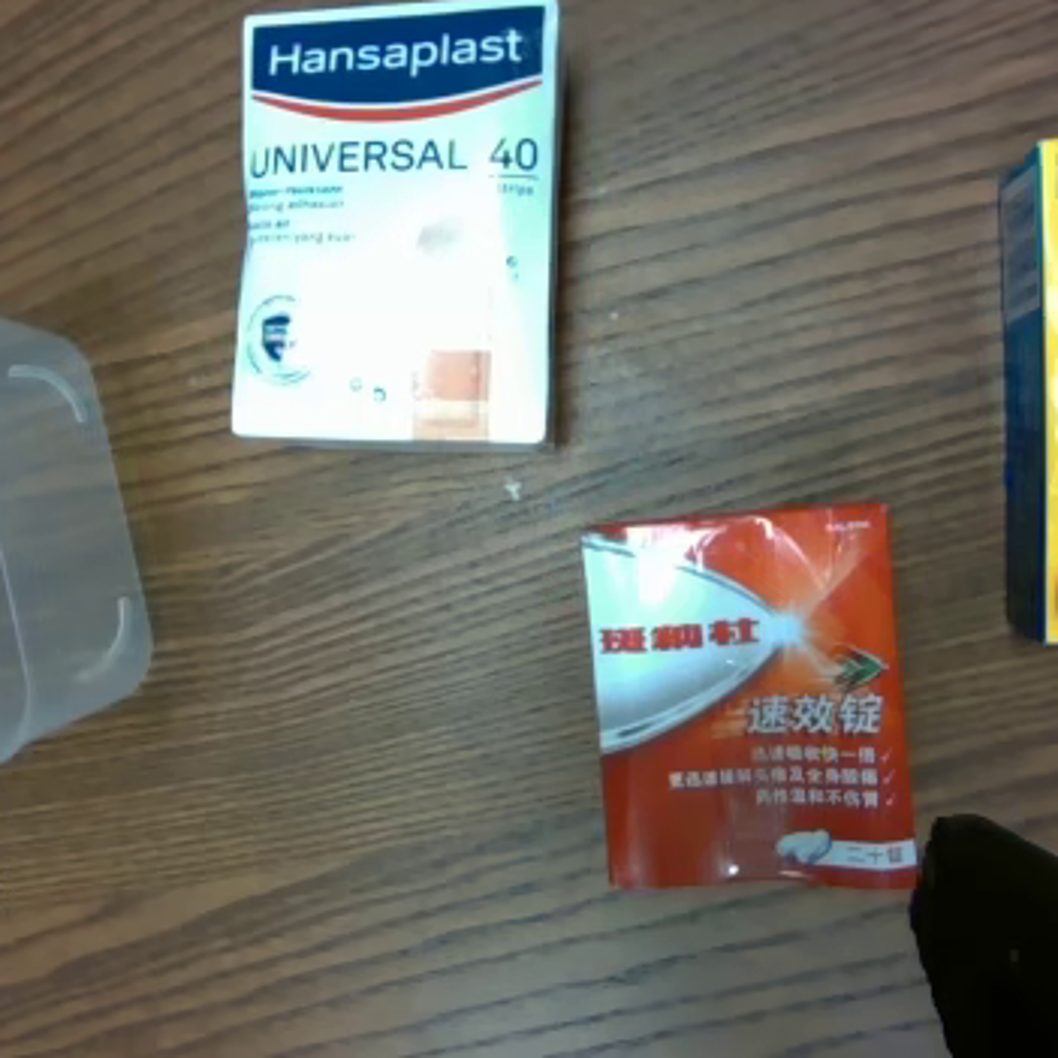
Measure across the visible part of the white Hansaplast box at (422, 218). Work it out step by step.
True size ≈ 7.5 cm
Endpoints: (247, 213), (552, 222)
Size in the image = √((552 - 247)² + (222 - 213)²) = 305 px
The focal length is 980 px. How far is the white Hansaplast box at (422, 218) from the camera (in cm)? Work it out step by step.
Depth = focal length × true size / size in the image = 980 × 7.5 / 305 = 24.1 cm
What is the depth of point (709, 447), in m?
0.257
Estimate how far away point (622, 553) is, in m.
0.232
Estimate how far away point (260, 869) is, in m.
0.289
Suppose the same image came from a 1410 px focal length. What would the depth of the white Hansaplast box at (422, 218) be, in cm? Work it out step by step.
Depth = focal length × true size / size in the image = 1410 × 7.5 / 305 = 34.7 cm
